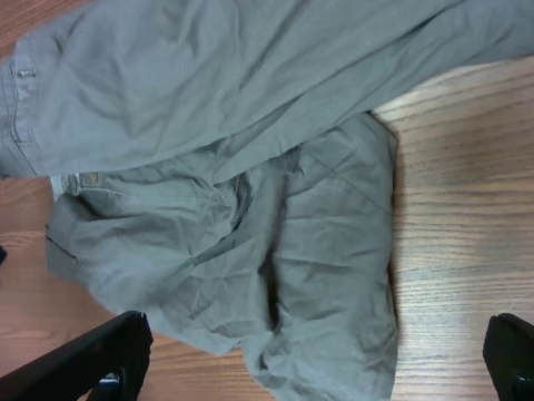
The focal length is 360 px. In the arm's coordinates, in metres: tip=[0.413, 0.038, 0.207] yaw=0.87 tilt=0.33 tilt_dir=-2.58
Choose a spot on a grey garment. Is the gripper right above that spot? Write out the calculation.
Grey garment: at (195, 98)
Spot straight below the gripper: (403, 160)
Gap right in the image ≈ -0.166 m
Gap up in the image ≈ 0.047 m
Image right, in the arm's axes = (cos(yaw), sin(yaw)) = (cos(0.87), sin(0.87)) = (0.645, 0.764)
Image up, in the arm's axes = (-sin(yaw), cos(yaw)) = (-0.764, 0.645)
Move = gap right × image right + gap up × image up = -0.166 × (0.645, 0.764) + 0.047 × (-0.764, 0.645) = (-0.143, -0.097) m
New position = tip + move = (0.413, 0.038) + (-0.143, -0.097) = (0.270, -0.059) m
Distance to move = √((-0.143)² + (-0.097)²) = 0.173 m
Lined up (within 0.02 m)? 0.173 ≥ 0.02, so no
